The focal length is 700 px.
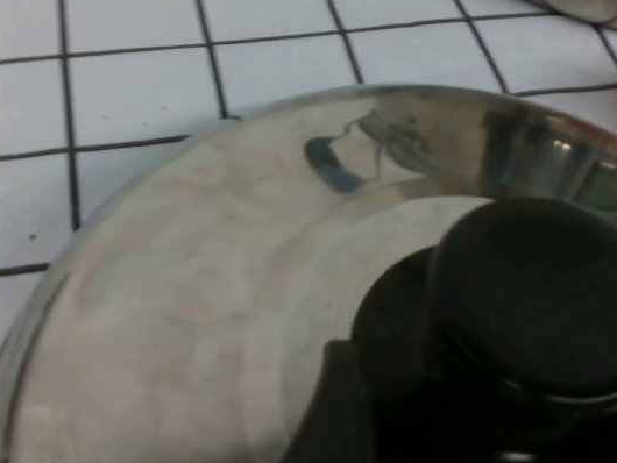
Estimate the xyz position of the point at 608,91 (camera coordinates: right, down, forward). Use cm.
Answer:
(10.3, -4.9, 24.8)

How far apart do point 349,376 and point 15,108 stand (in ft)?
0.535

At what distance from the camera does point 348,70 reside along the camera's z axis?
0.241 m

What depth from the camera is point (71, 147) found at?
20.9 cm

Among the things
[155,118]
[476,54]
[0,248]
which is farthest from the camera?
[476,54]

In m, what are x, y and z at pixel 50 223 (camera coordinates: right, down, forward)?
(-0.071, -0.002, 0.193)

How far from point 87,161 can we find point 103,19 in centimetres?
6.6

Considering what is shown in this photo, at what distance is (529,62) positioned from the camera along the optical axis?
0.830ft

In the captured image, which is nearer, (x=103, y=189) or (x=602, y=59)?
(x=103, y=189)

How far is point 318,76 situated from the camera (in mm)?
238

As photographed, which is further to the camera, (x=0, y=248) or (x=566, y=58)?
(x=566, y=58)

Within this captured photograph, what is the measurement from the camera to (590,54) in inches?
10.17

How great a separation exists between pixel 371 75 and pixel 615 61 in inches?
3.54

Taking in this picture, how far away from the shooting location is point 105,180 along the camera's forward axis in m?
0.203

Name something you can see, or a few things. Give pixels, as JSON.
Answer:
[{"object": "knob", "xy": [547, 297]}]

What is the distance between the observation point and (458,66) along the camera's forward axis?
24.8 cm

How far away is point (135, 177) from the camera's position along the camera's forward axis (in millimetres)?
205

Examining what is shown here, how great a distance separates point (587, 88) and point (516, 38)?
32mm
